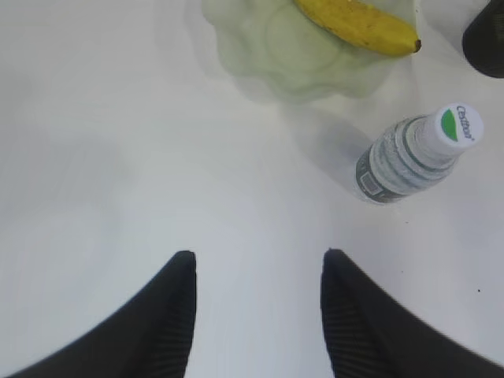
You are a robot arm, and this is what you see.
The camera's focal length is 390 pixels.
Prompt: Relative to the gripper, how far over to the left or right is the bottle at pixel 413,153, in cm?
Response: right 11.3

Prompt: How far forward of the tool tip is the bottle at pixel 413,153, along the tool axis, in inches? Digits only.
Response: 6.6

